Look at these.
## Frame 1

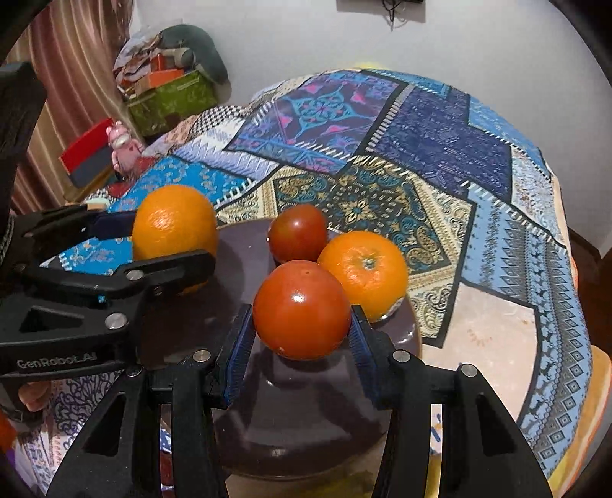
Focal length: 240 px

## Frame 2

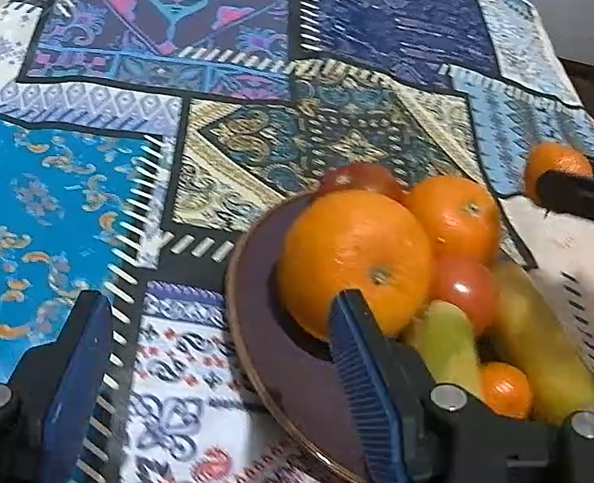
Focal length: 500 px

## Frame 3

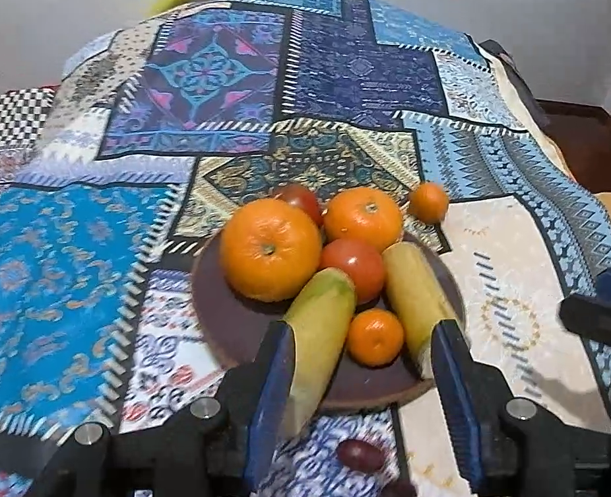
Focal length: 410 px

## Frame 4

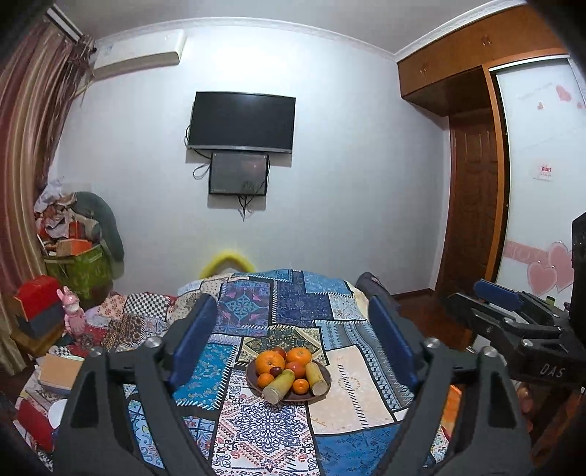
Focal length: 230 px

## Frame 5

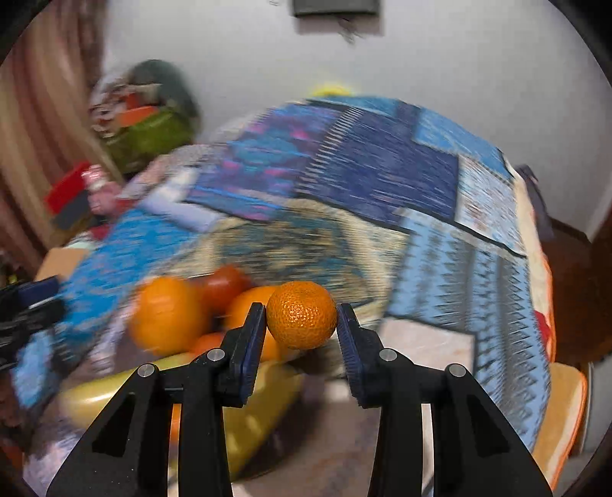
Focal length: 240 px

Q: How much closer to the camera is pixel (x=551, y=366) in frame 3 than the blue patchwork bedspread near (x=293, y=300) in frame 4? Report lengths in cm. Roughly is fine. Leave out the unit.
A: 53
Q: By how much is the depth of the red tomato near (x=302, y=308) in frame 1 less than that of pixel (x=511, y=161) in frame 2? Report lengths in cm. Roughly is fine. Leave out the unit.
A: 29
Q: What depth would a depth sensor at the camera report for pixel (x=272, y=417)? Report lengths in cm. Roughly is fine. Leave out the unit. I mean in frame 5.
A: 13
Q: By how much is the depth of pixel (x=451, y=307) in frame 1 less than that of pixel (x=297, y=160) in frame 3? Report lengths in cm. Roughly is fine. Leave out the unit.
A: 24
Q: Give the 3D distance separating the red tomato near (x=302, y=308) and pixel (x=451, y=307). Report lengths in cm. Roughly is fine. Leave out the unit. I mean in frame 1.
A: 14
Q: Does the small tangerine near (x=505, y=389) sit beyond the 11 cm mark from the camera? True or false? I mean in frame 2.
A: True
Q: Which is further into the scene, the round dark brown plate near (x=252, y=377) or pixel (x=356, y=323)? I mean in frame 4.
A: pixel (x=356, y=323)
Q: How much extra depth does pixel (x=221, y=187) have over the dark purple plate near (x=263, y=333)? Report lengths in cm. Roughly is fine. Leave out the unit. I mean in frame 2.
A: 7
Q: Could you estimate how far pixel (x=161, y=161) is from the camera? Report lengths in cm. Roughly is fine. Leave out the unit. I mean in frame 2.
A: 28
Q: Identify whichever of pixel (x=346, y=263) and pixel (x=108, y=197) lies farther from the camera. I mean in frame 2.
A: pixel (x=108, y=197)
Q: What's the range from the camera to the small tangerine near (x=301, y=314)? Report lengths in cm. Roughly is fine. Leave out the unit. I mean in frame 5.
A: 10
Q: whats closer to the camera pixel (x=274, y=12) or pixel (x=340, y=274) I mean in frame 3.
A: pixel (x=340, y=274)
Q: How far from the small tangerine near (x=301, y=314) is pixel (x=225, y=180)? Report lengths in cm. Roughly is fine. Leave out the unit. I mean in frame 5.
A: 35
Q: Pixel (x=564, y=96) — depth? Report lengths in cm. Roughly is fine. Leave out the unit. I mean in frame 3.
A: 170
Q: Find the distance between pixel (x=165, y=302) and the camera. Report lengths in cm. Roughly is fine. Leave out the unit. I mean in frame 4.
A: 90
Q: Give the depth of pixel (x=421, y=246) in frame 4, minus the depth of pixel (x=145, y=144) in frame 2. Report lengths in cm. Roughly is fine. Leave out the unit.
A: 176
